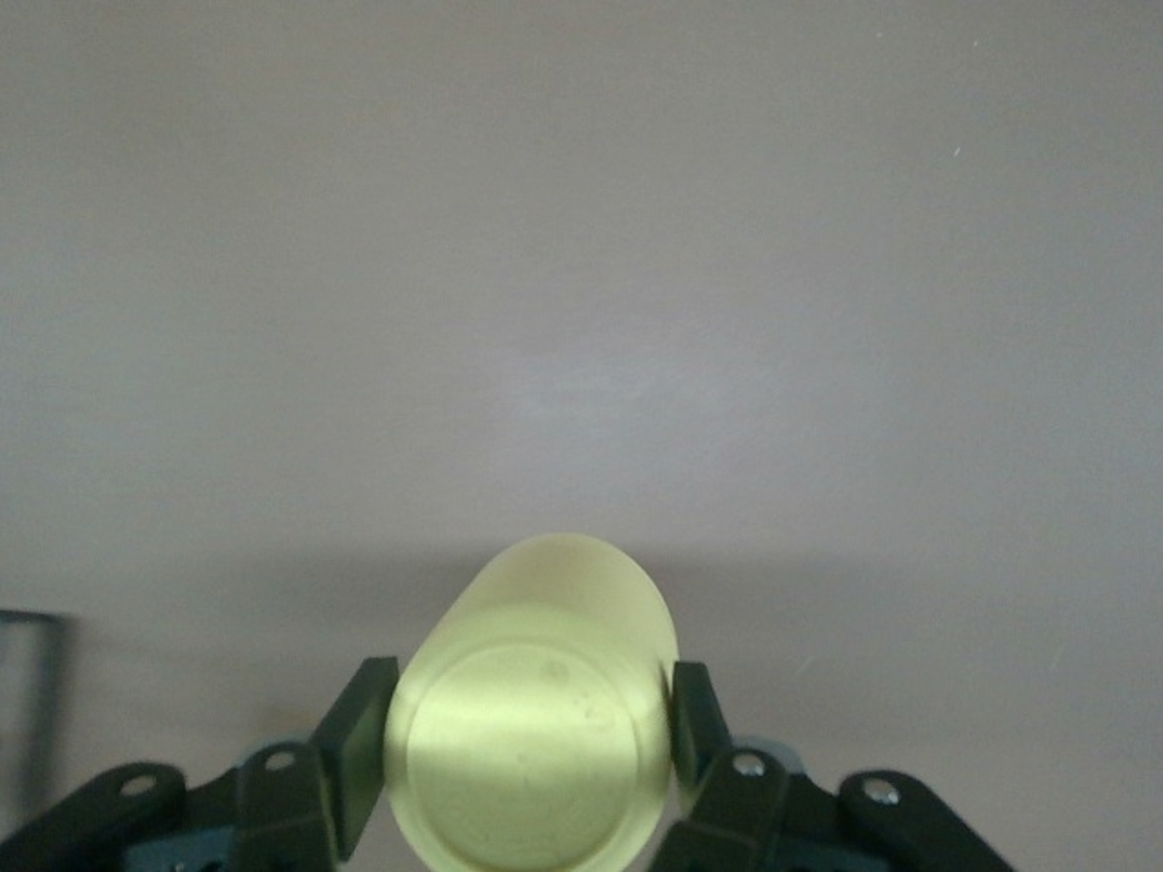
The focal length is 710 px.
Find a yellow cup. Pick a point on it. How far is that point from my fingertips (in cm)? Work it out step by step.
Where the fingertips would meet: pixel (539, 694), depth ~ 16.4 cm
Yellow cup: pixel (527, 734), depth ~ 13.0 cm
Forward = object depth - fingertip depth = 13.0 - 16.4 = -3.4 cm
Right of the fingertips ~ 0.0 cm
Down from the fingertips ~ -0.5 cm
Total distance = sqrt(forward**2 + right**2 + down**2) = sqrt((-3.4)**2 + 0.0**2 + (-0.5)**2) = 3.4 cm
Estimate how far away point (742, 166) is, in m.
0.322
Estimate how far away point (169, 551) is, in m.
0.319
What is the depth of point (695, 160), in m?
0.323
